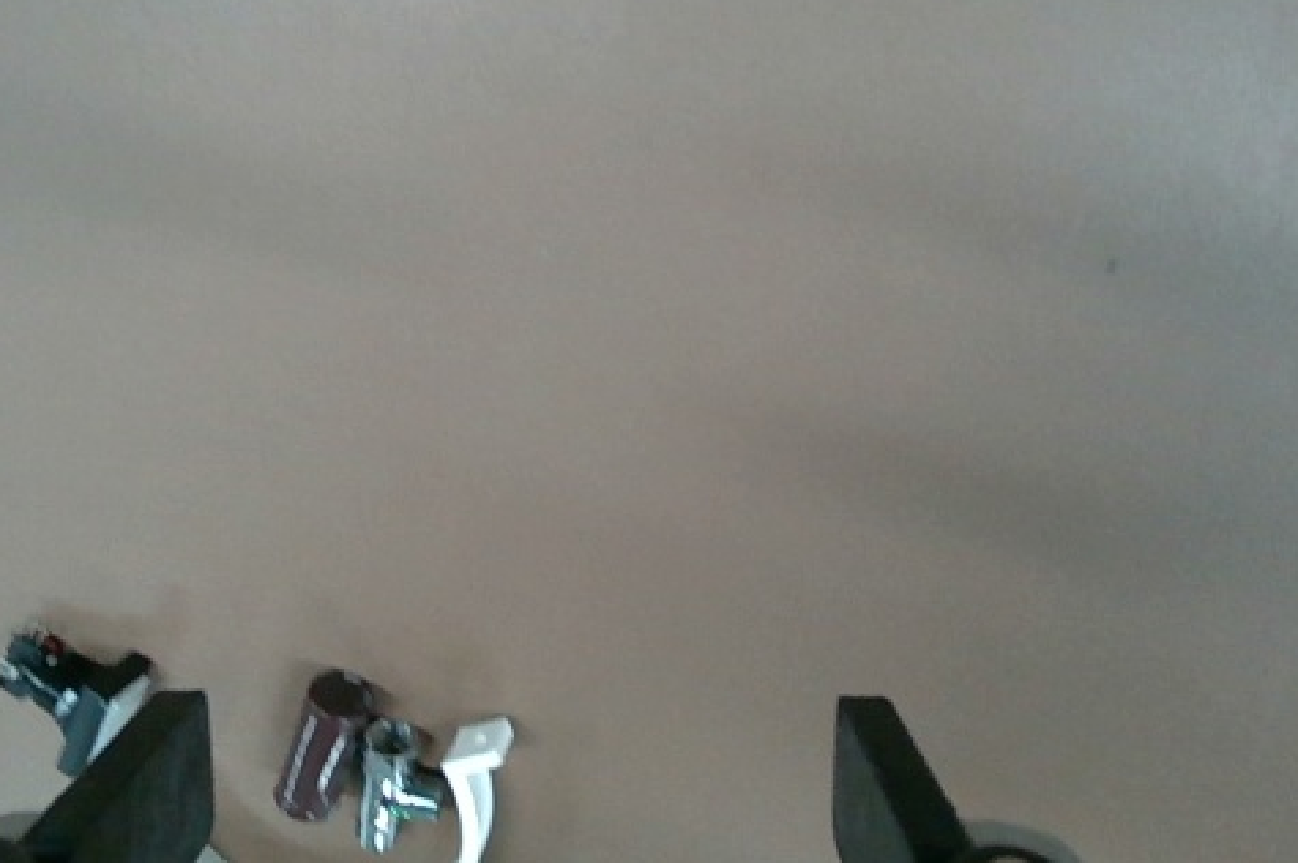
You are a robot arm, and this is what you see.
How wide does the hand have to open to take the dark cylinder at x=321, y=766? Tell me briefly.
Somewhere near 2.8 centimeters.

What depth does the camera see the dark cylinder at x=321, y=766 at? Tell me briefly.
Depth: 45.3 centimeters.

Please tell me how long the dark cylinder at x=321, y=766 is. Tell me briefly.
Looks like 6.8 centimeters.

